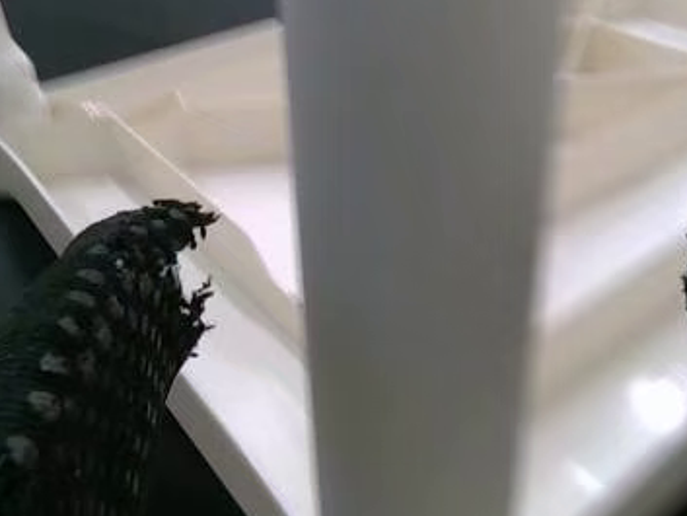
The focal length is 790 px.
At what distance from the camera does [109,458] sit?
0.07m

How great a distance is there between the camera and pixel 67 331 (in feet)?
0.23

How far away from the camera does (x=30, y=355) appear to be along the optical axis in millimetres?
69

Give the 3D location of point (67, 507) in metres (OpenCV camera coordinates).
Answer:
(-0.023, 0.020, 0.067)

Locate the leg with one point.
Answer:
(427, 184)

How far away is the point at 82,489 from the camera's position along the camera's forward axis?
69 millimetres

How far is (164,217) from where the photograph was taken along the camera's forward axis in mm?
97

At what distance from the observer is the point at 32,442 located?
2.46 inches

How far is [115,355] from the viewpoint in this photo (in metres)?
0.07

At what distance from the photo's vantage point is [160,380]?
88mm
